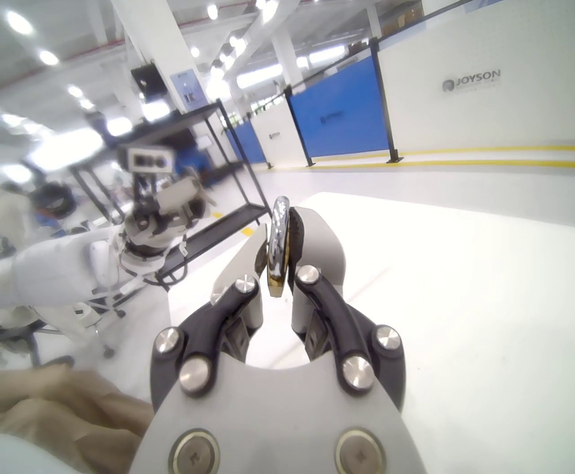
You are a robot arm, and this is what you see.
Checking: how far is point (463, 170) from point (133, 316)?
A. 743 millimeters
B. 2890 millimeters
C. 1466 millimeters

B

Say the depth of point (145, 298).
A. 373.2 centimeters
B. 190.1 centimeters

B

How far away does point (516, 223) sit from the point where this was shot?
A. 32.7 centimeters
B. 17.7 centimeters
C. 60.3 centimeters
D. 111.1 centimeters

A

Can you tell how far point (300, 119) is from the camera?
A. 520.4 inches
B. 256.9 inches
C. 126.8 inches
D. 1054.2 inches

C

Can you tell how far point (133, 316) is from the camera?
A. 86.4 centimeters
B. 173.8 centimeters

B

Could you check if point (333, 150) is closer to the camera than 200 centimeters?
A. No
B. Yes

A

